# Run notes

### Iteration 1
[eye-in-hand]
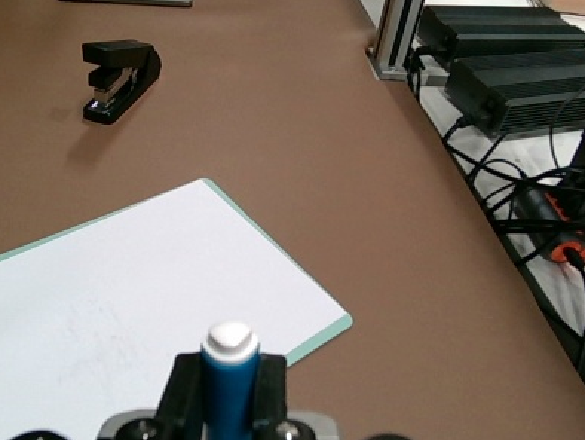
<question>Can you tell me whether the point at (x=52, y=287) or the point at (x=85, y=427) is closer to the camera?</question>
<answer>the point at (x=85, y=427)</answer>

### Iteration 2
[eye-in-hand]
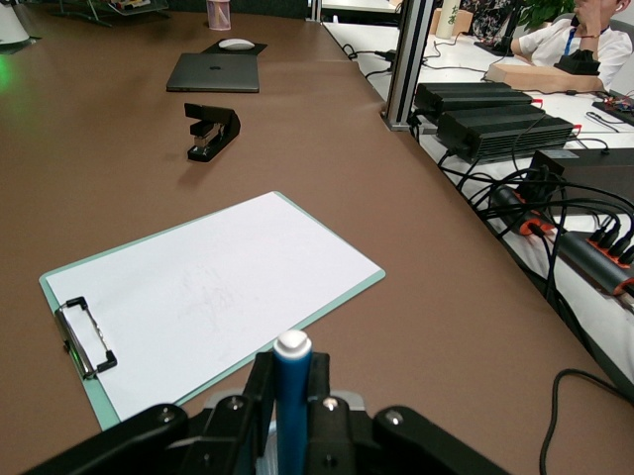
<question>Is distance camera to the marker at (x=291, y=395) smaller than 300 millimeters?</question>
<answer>yes</answer>
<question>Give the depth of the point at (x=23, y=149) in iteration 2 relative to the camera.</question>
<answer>~612 millimeters</answer>
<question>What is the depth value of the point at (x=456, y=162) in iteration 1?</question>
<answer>~704 millimeters</answer>
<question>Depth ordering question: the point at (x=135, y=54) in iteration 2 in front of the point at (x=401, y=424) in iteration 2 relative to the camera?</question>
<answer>no</answer>
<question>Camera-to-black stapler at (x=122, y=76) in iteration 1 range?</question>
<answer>~654 millimeters</answer>
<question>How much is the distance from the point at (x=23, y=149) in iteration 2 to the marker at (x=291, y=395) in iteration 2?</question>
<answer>~689 millimeters</answer>
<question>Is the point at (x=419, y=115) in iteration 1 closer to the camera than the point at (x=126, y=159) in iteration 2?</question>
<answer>no</answer>
